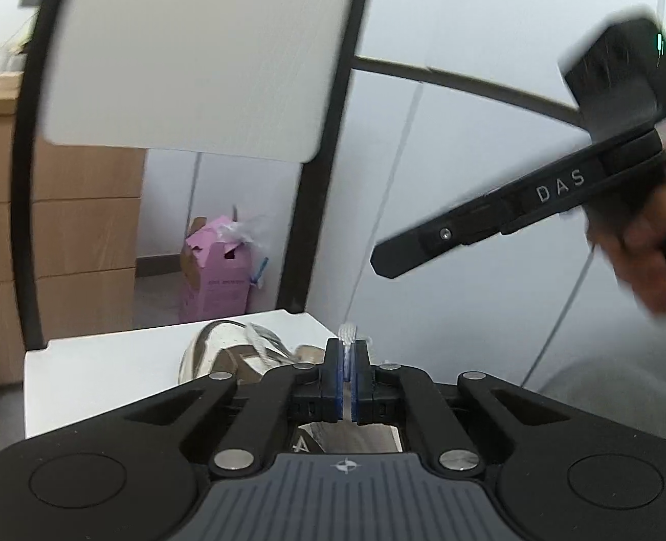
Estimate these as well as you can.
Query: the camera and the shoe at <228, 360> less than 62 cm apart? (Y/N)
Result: Y
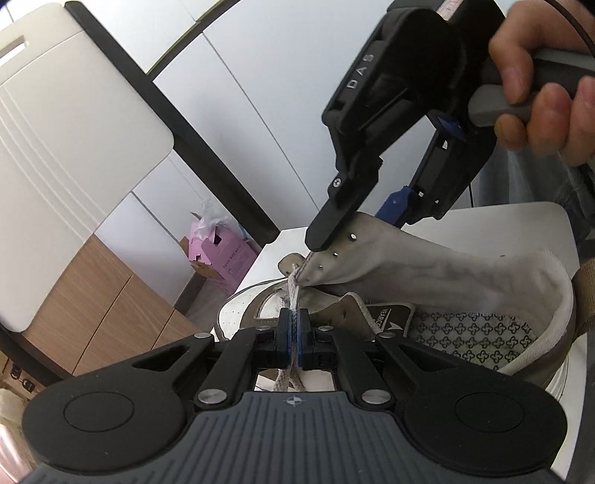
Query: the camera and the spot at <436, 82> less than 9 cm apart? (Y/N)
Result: N
